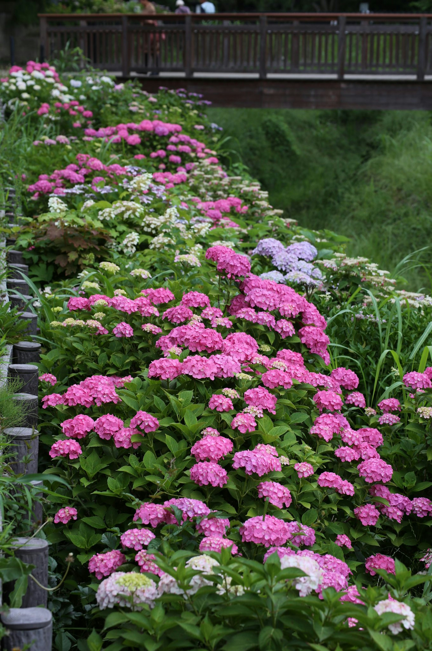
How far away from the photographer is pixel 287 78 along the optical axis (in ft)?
36.1

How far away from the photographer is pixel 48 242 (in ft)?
14.0

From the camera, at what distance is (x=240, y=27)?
36.2 feet

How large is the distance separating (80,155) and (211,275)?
295 cm

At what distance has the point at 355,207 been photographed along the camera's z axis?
11.8 m

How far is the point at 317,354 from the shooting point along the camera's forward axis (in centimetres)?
317

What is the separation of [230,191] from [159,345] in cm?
405

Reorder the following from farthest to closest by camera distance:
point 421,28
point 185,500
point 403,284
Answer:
point 421,28 → point 403,284 → point 185,500

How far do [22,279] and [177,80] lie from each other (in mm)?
8676

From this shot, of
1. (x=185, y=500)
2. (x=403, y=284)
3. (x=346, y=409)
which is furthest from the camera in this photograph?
(x=403, y=284)

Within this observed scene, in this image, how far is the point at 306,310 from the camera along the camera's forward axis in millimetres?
3133

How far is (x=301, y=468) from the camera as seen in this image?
239cm

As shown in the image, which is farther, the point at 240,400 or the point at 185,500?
the point at 240,400

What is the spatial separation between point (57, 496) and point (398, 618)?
1360 millimetres

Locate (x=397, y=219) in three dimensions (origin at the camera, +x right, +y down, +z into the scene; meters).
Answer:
(3.14, -1.83, 10.71)

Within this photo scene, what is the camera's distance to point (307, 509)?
2.49 metres

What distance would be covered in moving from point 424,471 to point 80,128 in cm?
671

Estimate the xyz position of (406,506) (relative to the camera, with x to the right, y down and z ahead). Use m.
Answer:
(0.82, 0.78, 2.65)

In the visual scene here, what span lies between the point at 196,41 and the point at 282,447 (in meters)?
10.4

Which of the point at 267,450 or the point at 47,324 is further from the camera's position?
the point at 47,324

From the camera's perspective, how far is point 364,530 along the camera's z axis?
2.58m

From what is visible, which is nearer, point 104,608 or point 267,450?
point 104,608

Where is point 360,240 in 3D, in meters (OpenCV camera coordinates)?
(2.33, -1.36, 9.95)
